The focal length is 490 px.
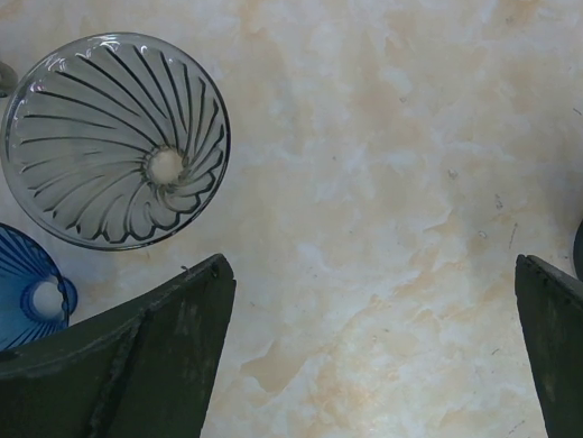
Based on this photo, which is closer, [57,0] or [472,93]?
[472,93]

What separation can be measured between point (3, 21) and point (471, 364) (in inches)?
15.32

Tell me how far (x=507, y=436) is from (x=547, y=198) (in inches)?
6.56

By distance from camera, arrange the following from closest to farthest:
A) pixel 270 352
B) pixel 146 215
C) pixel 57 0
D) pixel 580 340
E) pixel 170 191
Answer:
1. pixel 580 340
2. pixel 146 215
3. pixel 170 191
4. pixel 270 352
5. pixel 57 0

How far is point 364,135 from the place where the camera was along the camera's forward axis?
1.087 ft

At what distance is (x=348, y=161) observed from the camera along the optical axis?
0.331 meters

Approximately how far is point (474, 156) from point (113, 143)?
233 millimetres

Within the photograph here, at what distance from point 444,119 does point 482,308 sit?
0.440 feet

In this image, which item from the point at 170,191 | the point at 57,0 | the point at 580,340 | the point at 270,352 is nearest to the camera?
the point at 580,340

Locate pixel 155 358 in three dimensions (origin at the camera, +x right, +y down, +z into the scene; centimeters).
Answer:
(-2.6, 2.8, 10.2)

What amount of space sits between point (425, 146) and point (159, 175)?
0.585ft

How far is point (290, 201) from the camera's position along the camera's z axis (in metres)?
0.332

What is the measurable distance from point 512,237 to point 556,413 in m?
0.233

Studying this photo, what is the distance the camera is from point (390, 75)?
332 mm

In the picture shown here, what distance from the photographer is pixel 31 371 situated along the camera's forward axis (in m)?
0.072

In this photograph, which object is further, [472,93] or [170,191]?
[472,93]

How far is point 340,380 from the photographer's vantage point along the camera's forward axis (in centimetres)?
32.3

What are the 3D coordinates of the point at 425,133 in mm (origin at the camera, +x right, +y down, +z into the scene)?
(94, -60, 328)

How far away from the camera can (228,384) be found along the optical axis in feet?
1.077

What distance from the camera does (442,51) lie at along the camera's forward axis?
33.1 cm

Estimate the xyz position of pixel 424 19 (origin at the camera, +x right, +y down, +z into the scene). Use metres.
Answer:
(0.095, -0.143, 0.333)

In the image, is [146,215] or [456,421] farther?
[456,421]

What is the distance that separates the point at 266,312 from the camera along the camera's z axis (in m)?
0.329
